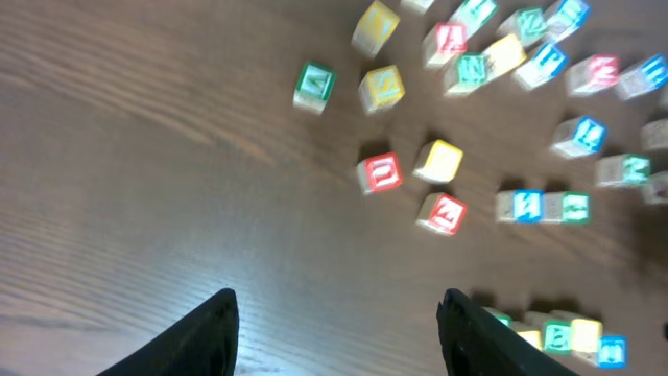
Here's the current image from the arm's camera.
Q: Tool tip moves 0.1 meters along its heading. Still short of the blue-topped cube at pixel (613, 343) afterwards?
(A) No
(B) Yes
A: B
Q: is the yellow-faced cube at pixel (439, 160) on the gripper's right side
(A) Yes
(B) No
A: A
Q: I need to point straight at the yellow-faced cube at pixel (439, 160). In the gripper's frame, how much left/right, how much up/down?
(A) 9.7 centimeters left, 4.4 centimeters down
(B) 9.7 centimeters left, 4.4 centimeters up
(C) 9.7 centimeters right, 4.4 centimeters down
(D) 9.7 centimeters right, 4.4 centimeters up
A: C
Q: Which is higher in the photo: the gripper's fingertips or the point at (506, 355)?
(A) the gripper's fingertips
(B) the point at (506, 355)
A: A
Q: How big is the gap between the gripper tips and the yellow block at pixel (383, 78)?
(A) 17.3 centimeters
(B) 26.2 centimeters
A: B
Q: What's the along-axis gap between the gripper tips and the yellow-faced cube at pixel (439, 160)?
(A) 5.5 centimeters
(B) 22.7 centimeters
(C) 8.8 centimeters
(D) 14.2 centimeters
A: B
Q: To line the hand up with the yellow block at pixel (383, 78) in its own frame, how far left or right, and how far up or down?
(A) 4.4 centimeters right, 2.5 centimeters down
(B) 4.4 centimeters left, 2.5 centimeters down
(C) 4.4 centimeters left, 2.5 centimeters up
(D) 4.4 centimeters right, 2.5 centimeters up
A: D
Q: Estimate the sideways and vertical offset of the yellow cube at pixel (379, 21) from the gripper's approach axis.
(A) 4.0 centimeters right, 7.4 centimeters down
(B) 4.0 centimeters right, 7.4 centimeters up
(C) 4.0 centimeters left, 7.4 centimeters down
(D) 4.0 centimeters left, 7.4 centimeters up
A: B
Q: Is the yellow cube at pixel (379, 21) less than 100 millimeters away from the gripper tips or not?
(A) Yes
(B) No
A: B
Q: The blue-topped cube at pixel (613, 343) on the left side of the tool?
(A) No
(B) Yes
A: A
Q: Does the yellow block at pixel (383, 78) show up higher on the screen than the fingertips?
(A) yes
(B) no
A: A
